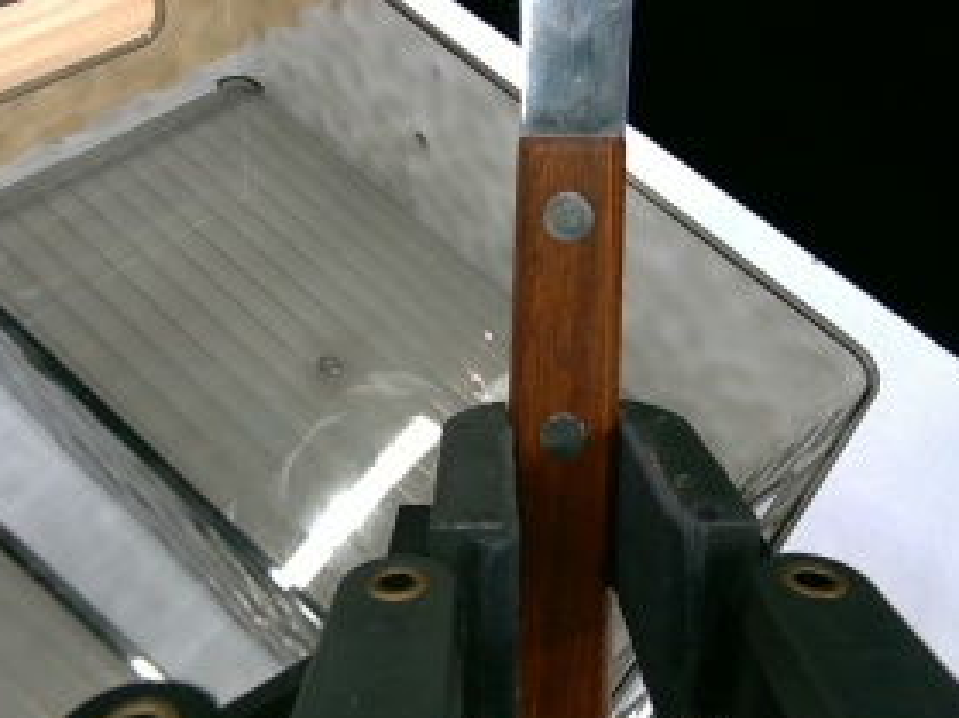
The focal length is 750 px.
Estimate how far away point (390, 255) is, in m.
0.280
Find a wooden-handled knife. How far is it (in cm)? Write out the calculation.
Location: (565, 345)
Endpoints: (509, 410), (615, 413)
Apparent span = sqrt((615 - 509)**2 + (413 - 410)**2) = 106 px
Actual span ~ 1.3 cm
Depth = focal length * actual span / apparent span = 750 * 1.3 / 106 = 9.2 cm
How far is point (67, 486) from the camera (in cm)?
21.1
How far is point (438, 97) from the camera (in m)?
0.249
